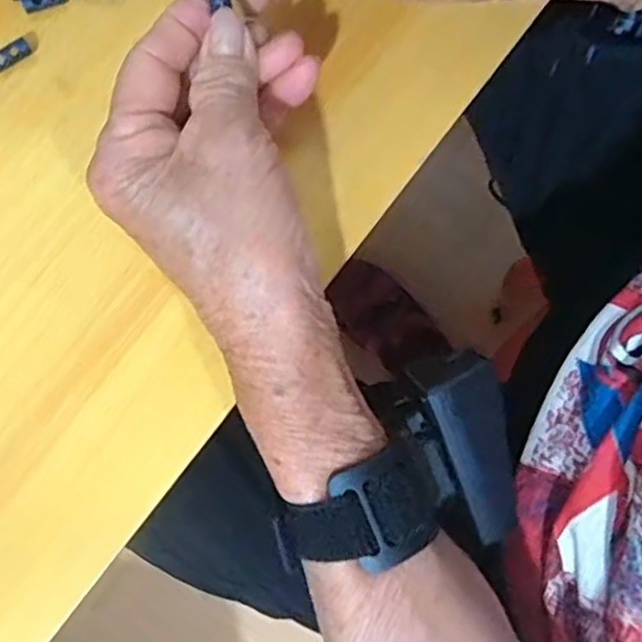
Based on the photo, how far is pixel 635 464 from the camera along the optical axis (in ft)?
0.847

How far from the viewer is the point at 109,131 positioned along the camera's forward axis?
0.704 ft

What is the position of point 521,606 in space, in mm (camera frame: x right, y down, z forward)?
(86, 123, 301)

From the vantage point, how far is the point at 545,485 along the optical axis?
11.76 inches

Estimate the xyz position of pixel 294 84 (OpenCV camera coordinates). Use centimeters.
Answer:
(-1.0, -8.8, 24.0)

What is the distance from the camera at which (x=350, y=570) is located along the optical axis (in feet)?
0.732

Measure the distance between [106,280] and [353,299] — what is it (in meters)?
0.495

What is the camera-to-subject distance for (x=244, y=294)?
210 mm

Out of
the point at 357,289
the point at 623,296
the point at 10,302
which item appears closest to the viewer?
the point at 10,302

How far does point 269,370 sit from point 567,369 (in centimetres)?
16.0

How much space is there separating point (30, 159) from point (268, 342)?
0.469ft

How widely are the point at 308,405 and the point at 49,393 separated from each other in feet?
0.370

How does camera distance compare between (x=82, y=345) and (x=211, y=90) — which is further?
(x=82, y=345)

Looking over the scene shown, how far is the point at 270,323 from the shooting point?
0.213 m

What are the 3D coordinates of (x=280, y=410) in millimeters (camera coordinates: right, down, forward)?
(-14, 29, 218)

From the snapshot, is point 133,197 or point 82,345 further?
point 82,345

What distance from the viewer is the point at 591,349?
308mm

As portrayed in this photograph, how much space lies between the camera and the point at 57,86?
271mm

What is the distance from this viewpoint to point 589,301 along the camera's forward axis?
1.556 feet

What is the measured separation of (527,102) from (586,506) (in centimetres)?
27.2

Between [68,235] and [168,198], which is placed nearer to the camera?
[168,198]

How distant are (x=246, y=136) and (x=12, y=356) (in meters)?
0.135

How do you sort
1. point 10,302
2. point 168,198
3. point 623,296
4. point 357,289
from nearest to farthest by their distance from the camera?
point 168,198 → point 10,302 → point 623,296 → point 357,289
